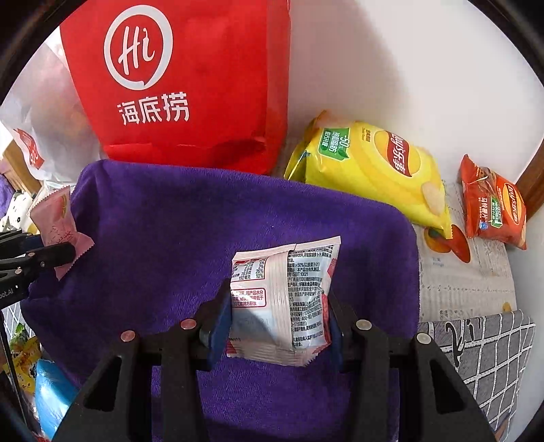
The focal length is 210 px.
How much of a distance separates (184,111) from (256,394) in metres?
0.22

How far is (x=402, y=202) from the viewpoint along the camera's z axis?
0.554ft

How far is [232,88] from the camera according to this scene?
0.394 ft

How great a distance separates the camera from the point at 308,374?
0.371 feet

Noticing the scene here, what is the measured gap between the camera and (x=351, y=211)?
0.16 meters

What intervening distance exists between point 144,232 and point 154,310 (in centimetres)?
7.7

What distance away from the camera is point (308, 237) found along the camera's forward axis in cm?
16.5

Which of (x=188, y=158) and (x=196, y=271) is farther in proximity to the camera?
(x=188, y=158)

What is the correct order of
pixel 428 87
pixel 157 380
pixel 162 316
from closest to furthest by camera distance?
pixel 157 380 < pixel 162 316 < pixel 428 87

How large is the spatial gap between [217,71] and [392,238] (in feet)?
0.58

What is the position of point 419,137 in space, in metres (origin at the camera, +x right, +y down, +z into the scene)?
(0.199, -0.130, 0.220)

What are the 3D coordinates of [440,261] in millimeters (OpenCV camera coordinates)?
(171, 32, 167)

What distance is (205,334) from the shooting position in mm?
72

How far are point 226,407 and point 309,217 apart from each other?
15.6cm

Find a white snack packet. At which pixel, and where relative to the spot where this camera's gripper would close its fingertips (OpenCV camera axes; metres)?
(282,296), offset (0.002, -0.005, -0.030)

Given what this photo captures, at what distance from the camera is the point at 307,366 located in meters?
0.12

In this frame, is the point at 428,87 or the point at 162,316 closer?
the point at 162,316

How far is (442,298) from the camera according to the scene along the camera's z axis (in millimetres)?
143
